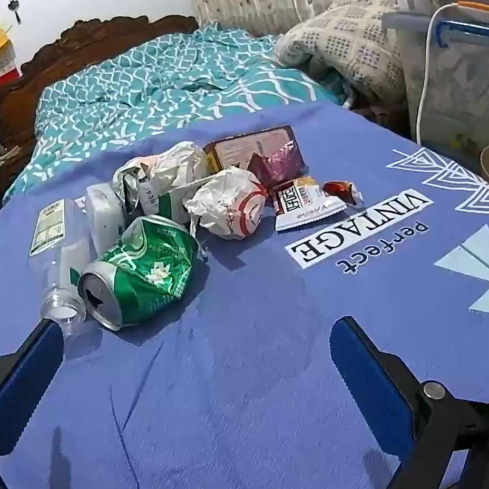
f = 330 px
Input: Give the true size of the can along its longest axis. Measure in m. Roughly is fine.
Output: approximately 0.11 metres
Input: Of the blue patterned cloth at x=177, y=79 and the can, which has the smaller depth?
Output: the can
